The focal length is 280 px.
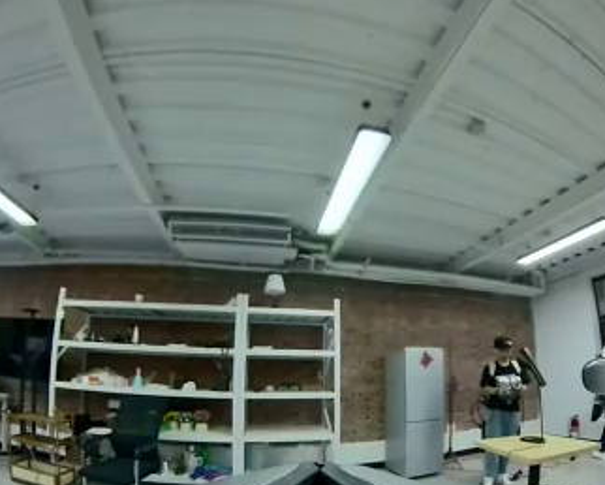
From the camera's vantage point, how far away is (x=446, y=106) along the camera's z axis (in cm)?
172.5

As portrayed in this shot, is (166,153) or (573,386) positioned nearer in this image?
(166,153)

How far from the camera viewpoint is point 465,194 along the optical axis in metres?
2.504

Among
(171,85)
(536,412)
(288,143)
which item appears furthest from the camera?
(536,412)

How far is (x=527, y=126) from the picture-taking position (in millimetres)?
1705

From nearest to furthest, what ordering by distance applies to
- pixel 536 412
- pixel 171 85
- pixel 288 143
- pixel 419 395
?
pixel 171 85
pixel 288 143
pixel 419 395
pixel 536 412

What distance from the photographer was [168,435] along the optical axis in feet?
6.755

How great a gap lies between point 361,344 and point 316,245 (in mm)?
1340

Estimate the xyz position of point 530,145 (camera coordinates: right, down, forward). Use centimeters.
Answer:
(168.7, -84.5, 183.9)

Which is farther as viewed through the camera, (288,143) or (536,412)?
(536,412)

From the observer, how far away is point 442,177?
92.46 inches

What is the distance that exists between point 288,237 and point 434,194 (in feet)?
4.838

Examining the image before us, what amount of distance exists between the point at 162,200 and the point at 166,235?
0.417 meters

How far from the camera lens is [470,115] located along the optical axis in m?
1.748

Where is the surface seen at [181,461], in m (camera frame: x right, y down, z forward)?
(-1.234, 2.024, 2.067)

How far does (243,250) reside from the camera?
10.091ft

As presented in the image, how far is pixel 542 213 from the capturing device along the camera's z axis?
95.59 inches

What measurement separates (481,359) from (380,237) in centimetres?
241.4

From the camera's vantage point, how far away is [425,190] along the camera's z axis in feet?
8.343

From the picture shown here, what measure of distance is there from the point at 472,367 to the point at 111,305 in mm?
4552

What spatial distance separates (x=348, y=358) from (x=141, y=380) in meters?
2.303

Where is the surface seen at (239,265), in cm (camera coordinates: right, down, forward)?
(-74.2, 26.0, 332.6)

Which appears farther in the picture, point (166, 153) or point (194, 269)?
point (194, 269)
